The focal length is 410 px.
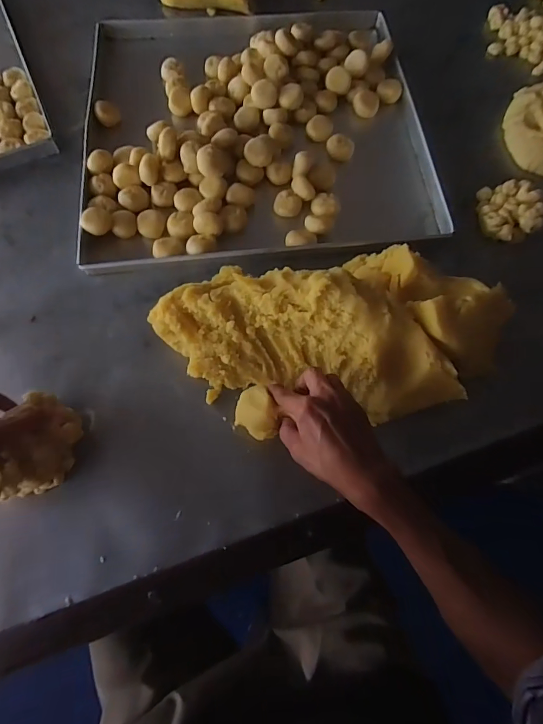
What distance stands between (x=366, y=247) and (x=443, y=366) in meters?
0.185

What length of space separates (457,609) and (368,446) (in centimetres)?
16.1

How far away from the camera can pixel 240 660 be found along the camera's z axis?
0.495m

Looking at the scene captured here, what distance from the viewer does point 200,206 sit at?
1.883 ft

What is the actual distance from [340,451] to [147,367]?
27.3 centimetres

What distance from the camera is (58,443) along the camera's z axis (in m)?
0.459

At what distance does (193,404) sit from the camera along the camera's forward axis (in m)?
0.502

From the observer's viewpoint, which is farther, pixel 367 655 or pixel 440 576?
pixel 367 655

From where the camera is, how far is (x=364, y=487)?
0.362m

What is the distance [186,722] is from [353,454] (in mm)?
363

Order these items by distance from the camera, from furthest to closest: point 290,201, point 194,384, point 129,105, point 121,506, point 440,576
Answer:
point 129,105 → point 290,201 → point 194,384 → point 121,506 → point 440,576

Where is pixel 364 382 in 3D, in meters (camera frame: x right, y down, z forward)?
(0.108, 0.024, 0.476)

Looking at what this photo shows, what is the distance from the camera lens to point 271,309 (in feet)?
1.521

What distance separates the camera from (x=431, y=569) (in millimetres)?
364

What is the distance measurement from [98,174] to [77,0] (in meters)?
0.508

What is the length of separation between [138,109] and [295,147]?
280 mm

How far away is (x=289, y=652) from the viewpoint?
0.497 meters

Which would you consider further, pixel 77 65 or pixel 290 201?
pixel 77 65

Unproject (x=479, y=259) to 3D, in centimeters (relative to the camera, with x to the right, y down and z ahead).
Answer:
(30.4, -15.0, 60.6)

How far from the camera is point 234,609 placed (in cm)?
58.1

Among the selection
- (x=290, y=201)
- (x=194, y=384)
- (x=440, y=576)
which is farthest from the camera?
(x=290, y=201)

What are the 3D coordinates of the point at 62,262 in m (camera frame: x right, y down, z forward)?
(-0.295, -0.141, 0.584)

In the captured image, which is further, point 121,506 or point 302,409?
point 121,506
